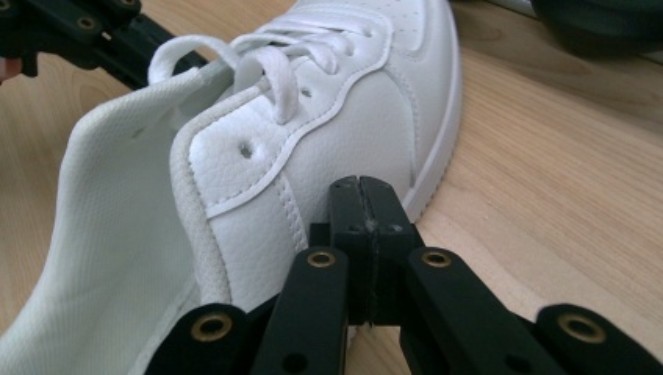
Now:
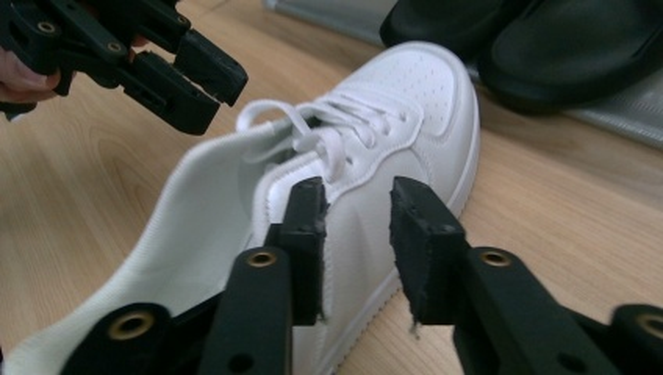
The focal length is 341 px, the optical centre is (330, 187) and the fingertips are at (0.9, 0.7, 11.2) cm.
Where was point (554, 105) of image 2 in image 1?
[635, 43]
